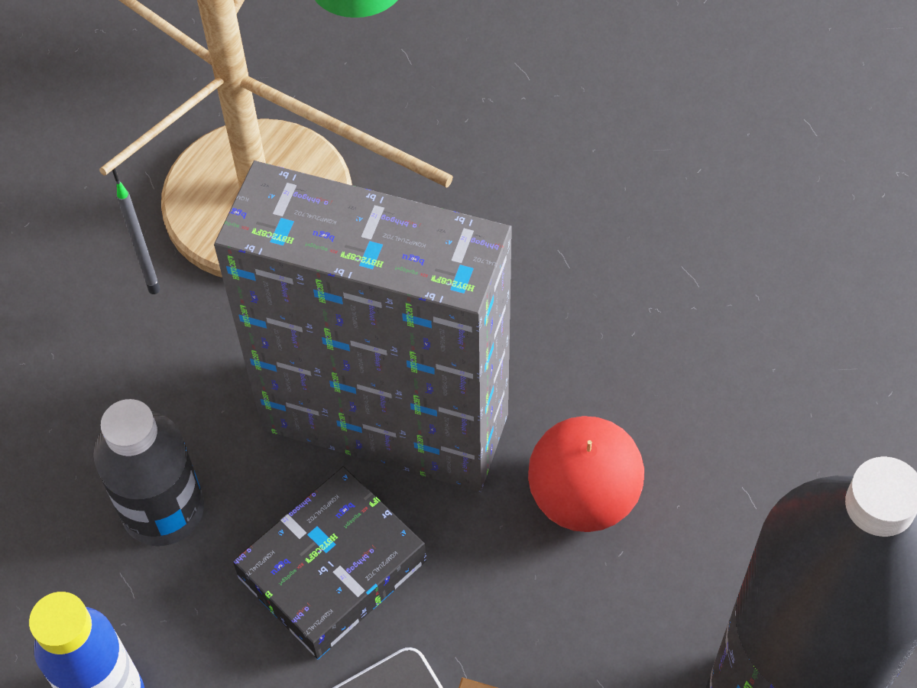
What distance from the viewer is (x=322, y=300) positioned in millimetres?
885

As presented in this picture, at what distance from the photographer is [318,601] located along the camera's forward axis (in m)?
0.967

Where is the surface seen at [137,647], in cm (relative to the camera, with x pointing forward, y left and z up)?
(98.5, 19.4, -18.4)

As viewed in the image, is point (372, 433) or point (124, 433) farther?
point (372, 433)

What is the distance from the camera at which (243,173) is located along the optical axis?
3.615 feet

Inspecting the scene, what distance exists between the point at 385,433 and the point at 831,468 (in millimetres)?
286

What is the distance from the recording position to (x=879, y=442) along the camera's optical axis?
104.6 cm

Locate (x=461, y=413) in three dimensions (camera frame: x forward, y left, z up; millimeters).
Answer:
(947, -2, -40)

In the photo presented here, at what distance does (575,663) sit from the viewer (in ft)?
3.199

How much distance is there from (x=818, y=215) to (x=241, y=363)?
411 mm

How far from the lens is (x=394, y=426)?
0.991 m

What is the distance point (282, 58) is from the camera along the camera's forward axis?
1.216 metres

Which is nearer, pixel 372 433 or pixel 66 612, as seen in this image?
pixel 66 612

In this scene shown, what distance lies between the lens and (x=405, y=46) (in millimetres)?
1219

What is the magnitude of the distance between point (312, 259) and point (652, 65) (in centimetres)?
43.8

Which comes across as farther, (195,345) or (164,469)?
(195,345)

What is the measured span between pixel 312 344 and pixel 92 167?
0.320m
